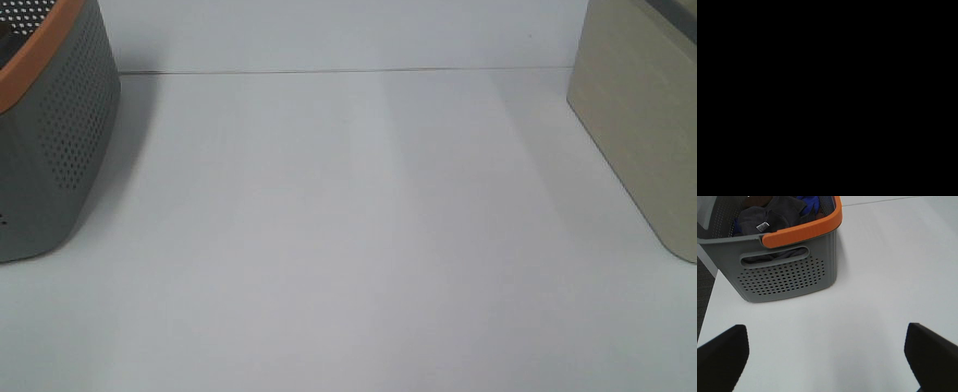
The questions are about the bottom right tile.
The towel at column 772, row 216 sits 448 millimeters from the gripper's fingertips.
